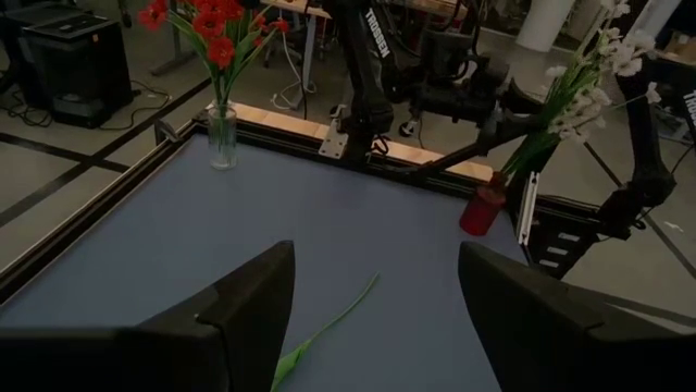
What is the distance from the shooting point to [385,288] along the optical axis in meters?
0.545

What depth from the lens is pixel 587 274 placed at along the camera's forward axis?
1967 mm

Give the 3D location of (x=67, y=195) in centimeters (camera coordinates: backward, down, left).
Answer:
(-168.0, -1.8, 136.0)

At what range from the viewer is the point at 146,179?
63.1 centimetres

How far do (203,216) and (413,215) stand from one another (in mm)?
390

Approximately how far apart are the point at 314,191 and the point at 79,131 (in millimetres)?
2122

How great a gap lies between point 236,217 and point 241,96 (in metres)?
2.536

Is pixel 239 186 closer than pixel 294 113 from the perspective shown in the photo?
Yes

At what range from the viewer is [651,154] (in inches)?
26.04

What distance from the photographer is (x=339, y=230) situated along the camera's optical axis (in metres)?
0.628

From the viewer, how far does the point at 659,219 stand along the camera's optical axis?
261.0cm

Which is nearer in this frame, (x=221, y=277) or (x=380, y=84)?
(x=221, y=277)

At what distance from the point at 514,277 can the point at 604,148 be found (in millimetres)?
4179

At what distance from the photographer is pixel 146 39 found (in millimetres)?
3415

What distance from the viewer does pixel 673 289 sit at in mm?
2023

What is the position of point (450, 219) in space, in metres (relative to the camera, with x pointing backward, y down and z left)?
(-0.717, 0.041, -0.205)

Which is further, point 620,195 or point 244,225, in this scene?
point 620,195
